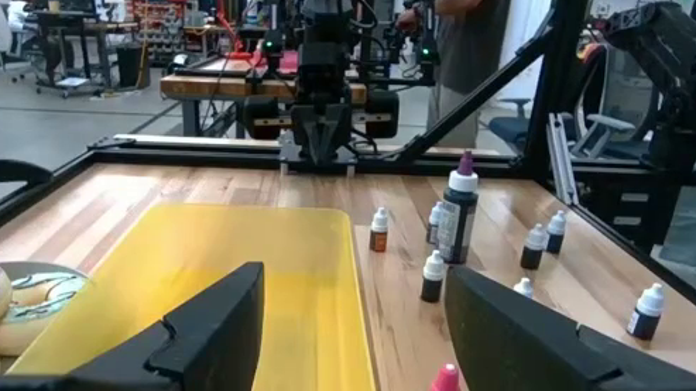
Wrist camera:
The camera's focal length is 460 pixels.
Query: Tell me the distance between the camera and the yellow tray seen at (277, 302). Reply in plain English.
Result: 0.39 meters from the camera.
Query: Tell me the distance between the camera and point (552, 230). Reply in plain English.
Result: 0.51 meters from the camera.
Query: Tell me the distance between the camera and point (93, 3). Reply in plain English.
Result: 4.15 meters from the camera.
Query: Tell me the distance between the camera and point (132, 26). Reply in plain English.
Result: 3.99 meters from the camera.
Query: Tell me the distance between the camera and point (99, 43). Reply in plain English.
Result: 4.17 meters from the camera.
